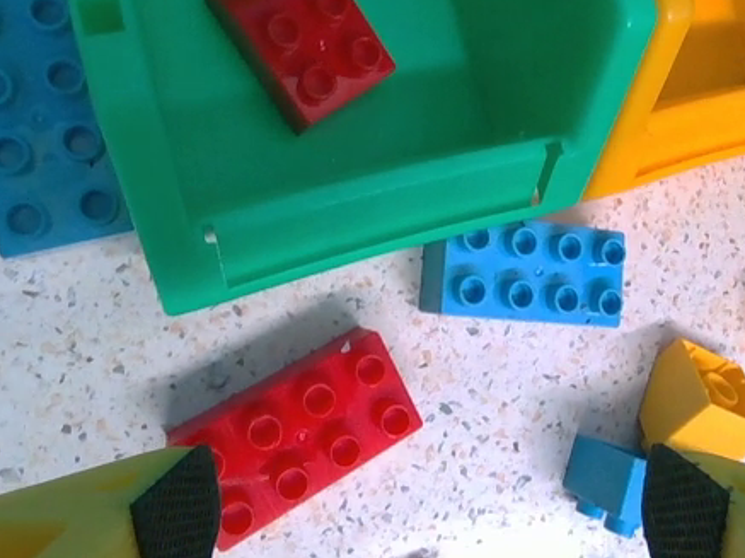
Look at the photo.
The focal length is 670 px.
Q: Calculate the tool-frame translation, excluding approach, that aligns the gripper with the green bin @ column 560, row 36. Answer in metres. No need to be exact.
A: right 0.03 m; up 0.04 m
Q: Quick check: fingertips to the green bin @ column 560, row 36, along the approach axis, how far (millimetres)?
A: 112 mm
